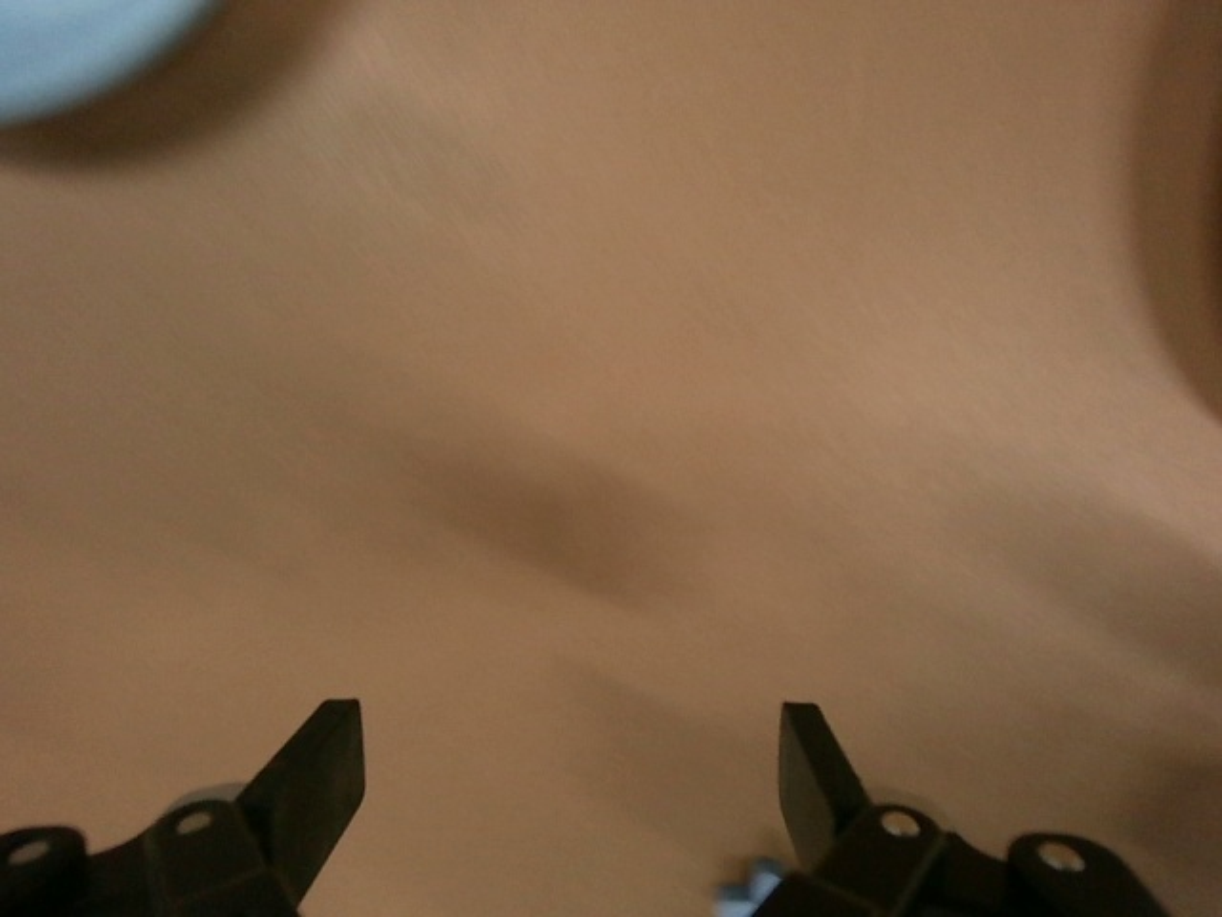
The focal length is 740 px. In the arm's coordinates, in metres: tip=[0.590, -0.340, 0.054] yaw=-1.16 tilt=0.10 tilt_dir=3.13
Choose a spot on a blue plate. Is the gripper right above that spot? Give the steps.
Blue plate: pixel (75, 41)
Going straight down, the gripper lands at: (591, 637)
Offset right in the picture ≈ -0.116 m
Offset up in the picture ≈ 0.160 m
Picture right, in the arm's axes = (cos(yaw), sin(yaw)) = (cos(-1.16), sin(-1.16)) = (0.399, -0.917)
Picture up, in the arm's axes = (-sin(yaw), cos(yaw)) = (0.917, 0.399)
Move = offset right * picture right + offset up * picture up = -0.116 * (0.399, -0.917) + 0.160 * (0.917, 0.399) = (0.100, 0.170) m
Target = tip + move = (0.590, -0.340) + (0.100, 0.170) = (0.690, -0.170) m
Length of the move = sqrt(0.100^2 + 0.170^2) = 0.197 m
Lined up (within 0.02 m)? 0.197 >= 0.02, so no
